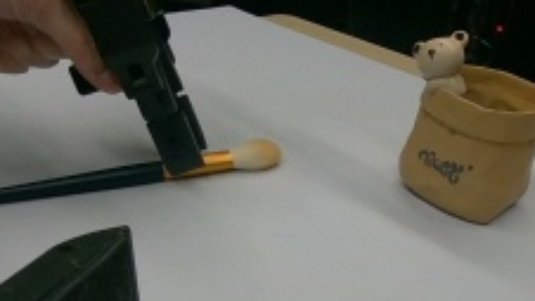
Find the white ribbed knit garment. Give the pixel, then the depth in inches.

Not in this picture

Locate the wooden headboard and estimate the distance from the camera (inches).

No wooden headboard visible

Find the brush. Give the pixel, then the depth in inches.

column 126, row 174, 12.8 in

